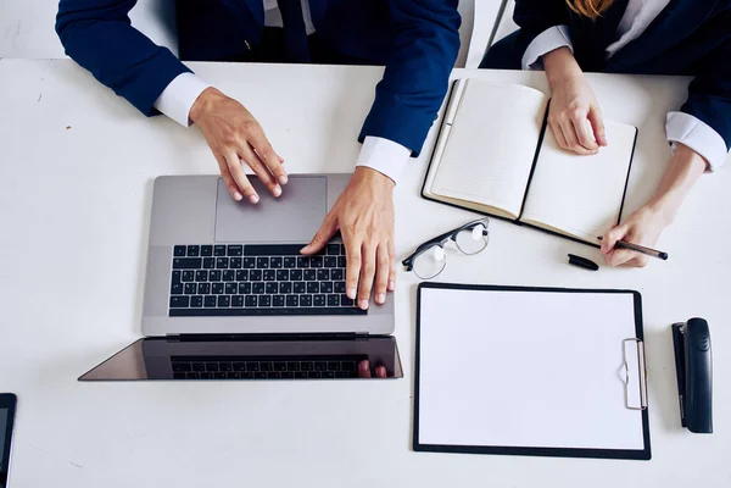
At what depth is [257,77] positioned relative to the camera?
3.06ft

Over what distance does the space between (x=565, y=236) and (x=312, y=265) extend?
42cm

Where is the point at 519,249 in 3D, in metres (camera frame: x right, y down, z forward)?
(0.26, 0.01, 0.83)

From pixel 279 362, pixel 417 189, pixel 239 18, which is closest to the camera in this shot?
pixel 279 362

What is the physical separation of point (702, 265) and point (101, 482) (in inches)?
38.8

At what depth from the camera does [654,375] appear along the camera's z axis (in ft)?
2.54

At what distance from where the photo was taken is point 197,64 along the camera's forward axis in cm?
94

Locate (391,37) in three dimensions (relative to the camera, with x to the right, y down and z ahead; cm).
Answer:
(6, -45, 110)

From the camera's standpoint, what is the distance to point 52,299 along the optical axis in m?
0.80

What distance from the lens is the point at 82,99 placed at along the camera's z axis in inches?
35.8

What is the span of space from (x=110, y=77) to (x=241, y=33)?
1.03 ft

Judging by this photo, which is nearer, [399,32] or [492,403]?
[492,403]

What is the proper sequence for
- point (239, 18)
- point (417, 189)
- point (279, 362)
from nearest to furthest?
1. point (279, 362)
2. point (417, 189)
3. point (239, 18)

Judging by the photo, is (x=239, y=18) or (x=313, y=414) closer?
(x=313, y=414)

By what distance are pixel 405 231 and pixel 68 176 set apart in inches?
23.0

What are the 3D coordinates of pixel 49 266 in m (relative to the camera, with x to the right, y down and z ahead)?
(-0.51, 0.04, 0.81)

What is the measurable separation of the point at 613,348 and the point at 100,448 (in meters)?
0.78

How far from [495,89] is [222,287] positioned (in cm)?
58

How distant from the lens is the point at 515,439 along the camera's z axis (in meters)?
0.73

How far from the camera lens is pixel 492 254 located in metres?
0.83

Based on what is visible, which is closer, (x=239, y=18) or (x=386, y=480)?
(x=386, y=480)

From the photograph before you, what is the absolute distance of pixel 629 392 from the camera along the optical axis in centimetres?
75

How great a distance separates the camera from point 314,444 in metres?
0.73
